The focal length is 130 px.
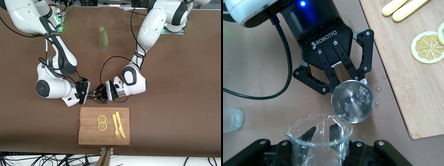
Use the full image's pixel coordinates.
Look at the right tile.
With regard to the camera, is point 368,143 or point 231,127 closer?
point 368,143

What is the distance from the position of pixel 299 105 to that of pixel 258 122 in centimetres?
15.3

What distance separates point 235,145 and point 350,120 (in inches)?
17.37

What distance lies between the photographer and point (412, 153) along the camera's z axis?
0.809ft

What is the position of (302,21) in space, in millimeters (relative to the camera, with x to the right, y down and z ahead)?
(-40, -77, 165)

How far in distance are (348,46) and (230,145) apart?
0.495 meters

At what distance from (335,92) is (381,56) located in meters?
0.157

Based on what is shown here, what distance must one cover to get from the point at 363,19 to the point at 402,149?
291 millimetres

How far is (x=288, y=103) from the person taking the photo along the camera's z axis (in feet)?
1.184

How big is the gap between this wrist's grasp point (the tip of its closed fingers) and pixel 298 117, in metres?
0.200

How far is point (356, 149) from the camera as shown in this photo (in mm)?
104

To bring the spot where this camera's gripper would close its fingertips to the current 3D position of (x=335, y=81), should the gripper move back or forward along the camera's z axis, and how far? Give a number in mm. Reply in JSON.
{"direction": "forward", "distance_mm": 29}

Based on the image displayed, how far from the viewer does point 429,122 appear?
22.8 centimetres

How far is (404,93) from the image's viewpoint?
247mm

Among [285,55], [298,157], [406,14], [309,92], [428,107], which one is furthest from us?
[285,55]

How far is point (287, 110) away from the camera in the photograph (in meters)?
0.360

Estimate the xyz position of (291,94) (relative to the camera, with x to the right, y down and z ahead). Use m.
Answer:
(-0.117, 0.029, 0.361)

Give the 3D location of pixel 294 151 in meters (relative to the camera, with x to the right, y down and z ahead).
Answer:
(-0.029, 0.050, 0.097)

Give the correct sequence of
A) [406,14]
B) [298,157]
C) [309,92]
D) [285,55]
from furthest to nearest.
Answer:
[285,55], [309,92], [406,14], [298,157]

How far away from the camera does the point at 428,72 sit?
237 millimetres

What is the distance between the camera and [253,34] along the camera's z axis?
0.445 m

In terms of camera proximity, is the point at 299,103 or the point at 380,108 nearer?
the point at 380,108

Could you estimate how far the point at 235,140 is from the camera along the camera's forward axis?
41.9 cm

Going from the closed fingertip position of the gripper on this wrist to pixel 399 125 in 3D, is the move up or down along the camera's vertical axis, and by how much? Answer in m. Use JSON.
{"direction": "down", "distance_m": 0.022}

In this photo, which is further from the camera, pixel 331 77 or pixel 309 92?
pixel 309 92

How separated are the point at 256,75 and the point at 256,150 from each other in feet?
1.254

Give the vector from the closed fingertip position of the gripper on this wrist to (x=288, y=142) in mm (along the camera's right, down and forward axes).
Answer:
(-26, -12, -57)
